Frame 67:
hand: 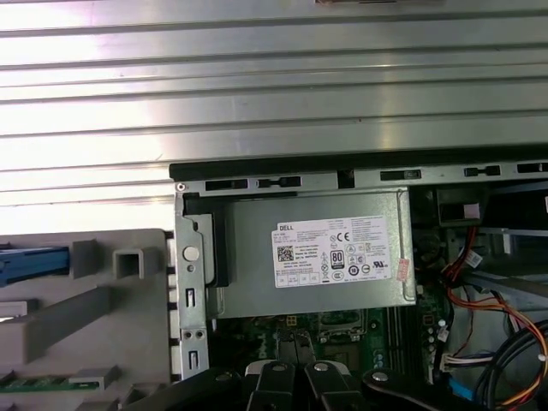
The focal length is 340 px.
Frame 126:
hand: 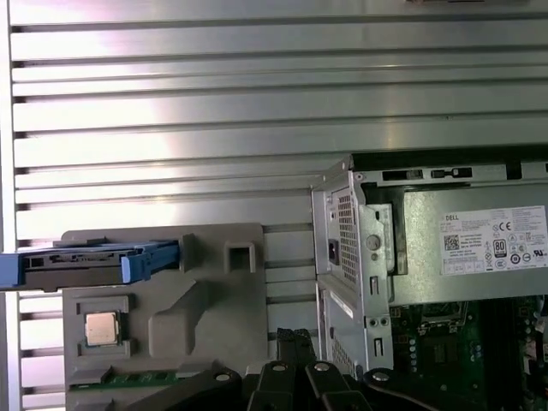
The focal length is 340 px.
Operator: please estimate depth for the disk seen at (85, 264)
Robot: 21.8 centimeters
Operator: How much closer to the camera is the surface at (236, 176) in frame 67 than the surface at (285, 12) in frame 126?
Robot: 17.2 centimeters
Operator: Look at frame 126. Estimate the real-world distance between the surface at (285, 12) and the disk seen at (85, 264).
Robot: 33.9 centimeters
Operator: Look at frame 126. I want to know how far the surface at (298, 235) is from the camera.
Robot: 38.0 centimeters
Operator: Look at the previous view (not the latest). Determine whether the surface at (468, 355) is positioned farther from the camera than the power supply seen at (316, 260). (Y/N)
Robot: Y
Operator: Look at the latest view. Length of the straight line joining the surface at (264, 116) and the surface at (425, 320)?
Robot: 28.4 centimeters
